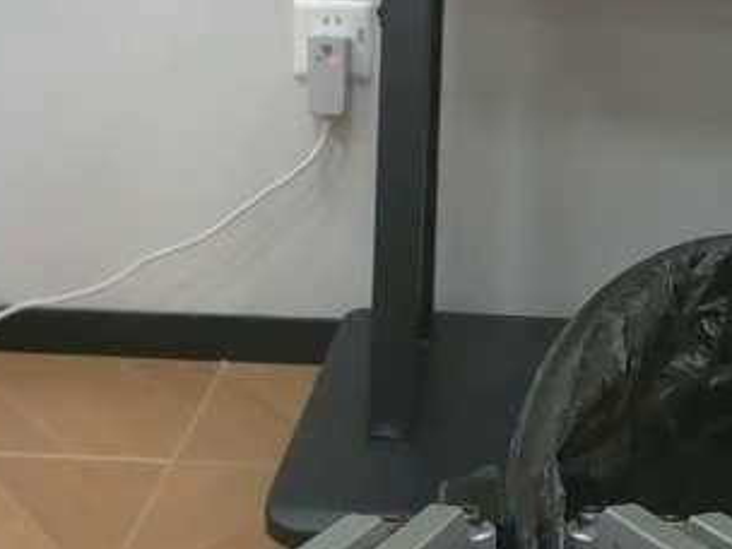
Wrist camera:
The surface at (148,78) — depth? 42.8 in, roughly.
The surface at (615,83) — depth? 40.8 in, roughly.
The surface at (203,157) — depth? 43.8 in, roughly.
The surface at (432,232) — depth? 39.4 in, roughly.
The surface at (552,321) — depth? 42.7 in, roughly.
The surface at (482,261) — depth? 44.2 in, roughly.
